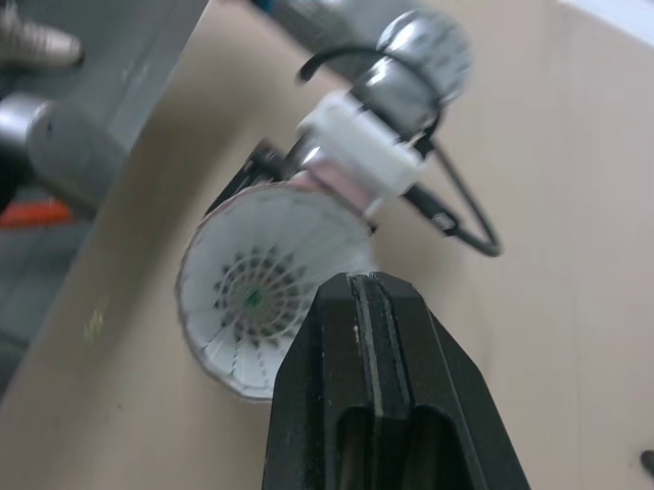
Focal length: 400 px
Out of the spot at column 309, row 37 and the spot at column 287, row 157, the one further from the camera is the spot at column 309, row 37.
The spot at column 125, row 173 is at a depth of 26.7cm.
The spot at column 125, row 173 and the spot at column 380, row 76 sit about 18.0cm from each other.
